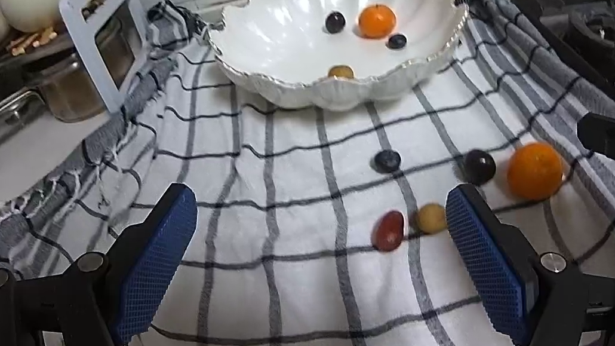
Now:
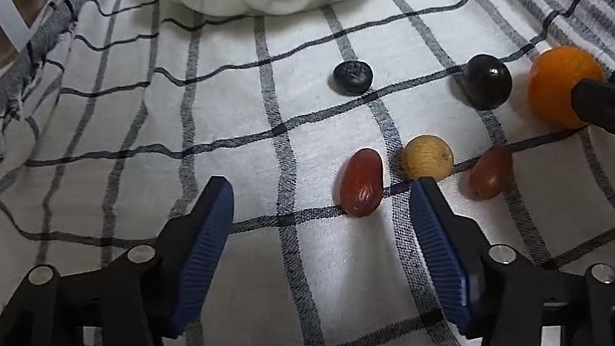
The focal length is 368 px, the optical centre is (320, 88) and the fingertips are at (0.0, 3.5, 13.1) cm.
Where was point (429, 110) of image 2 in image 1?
[437, 186]
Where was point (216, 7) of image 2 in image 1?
[289, 102]
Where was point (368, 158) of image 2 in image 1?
[395, 216]
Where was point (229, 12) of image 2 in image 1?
[297, 106]
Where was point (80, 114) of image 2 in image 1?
[177, 172]
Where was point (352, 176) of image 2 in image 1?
[383, 227]
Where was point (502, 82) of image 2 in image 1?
[488, 168]
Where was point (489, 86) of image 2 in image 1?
[479, 171]
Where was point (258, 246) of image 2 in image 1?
[322, 268]
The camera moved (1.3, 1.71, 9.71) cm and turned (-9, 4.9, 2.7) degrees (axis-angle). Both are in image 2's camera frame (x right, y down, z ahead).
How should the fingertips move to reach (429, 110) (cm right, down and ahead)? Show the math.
Match in image 1: (437, 186)
Lens distortion: too large to triangulate
Estimated depth: about 19.0 cm
Right of the camera: about 5.8 cm
Down from the camera: about 1.2 cm
Offset = (right, down, depth) - fingertips = (5.8, 1.2, 19.0) - (0.0, 3.5, 13.1) = (5.8, -2.3, 5.9) cm
Would the fingertips close on that exact spot? no
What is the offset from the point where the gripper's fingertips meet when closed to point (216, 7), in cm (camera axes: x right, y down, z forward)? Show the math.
Match in image 1: (289, 102)
Lens distortion: too large to triangulate
Estimated depth: about 23.0 cm
Right of the camera: about -6.8 cm
Down from the camera: about -5.3 cm
Offset = (right, down, depth) - fingertips = (-6.8, -5.3, 23.0) - (0.0, 3.5, 13.1) = (-6.8, -8.8, 9.9) cm
Would the fingertips close on that exact spot? no
